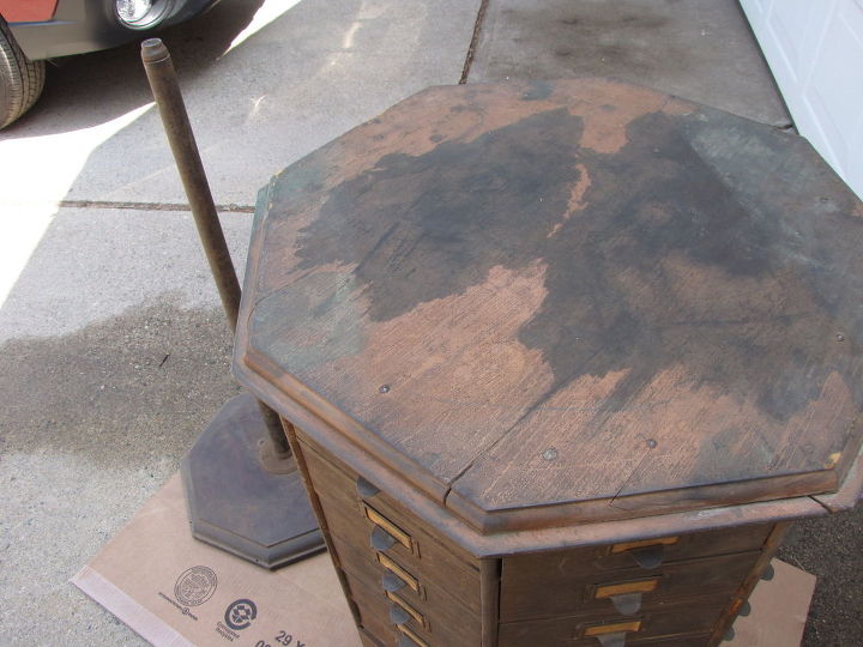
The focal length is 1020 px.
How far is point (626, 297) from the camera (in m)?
0.984
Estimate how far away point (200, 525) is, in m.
1.511
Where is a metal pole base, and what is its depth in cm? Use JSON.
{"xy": [246, 493], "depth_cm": 154.8}
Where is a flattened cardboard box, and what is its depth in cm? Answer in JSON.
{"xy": [300, 596], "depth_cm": 145.3}
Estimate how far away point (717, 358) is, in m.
0.931
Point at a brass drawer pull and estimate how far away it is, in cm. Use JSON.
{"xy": [646, 550], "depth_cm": 92.3}
